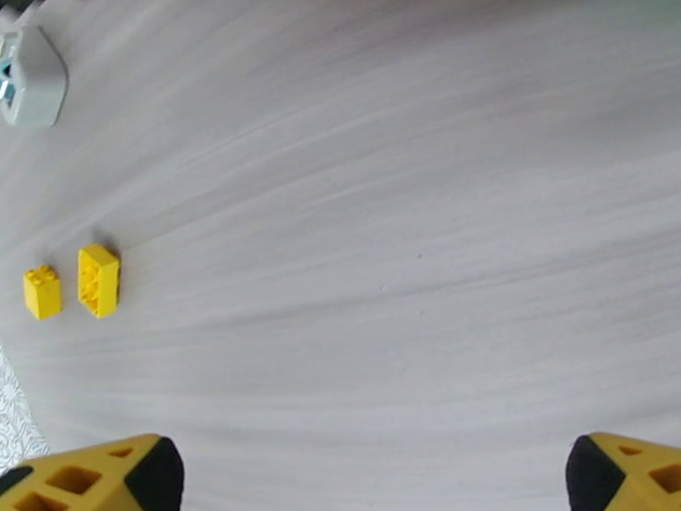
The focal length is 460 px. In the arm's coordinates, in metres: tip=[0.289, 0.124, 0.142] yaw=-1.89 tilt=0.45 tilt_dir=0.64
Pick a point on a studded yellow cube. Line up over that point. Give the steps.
Studded yellow cube: at (98, 264)
Where the gripper would land: (492, 290)
Offset right in the picture ~ -0.271 m
Offset up in the picture ~ -0.008 m, ignoring height (the point only appears above the landing spot because of the viewpoint)
Picture right, in the arm's axes = (cos(yaw), sin(yaw)) = (cos(-1.89), sin(-1.89)) = (-0.314, -0.949)
Picture up, in the arm's axes = (-sin(yaw), cos(yaw)) = (0.949, -0.314)
Move = offset right * picture right + offset up * picture up = -0.271 * (-0.314, -0.949) + (-0.008) * (0.949, -0.314) = (0.078, 0.260) m
Goal = tip + move = (0.289, 0.124) + (0.078, 0.260) = (0.367, 0.384) m
Distance to move = sqrt(0.078**2 + 0.260**2) = 0.271 m
Lined up to begin with (within 0.02 m)? 0.271 >= 0.02, so no
